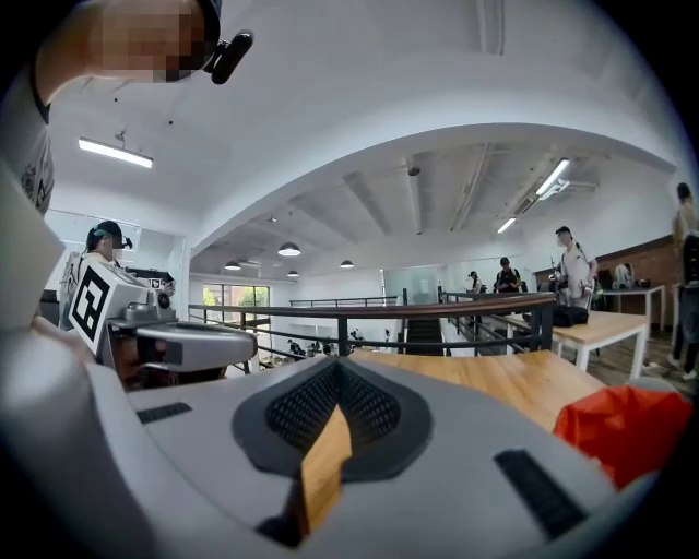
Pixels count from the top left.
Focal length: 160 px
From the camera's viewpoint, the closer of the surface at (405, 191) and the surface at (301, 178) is the surface at (301, 178).
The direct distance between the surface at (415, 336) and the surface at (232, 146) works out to 6.51 m.
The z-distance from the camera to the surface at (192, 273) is 4.28 m.
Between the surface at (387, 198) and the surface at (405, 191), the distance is 0.52 m.
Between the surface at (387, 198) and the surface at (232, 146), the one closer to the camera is the surface at (232, 146).
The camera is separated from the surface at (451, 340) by 3.14 m.
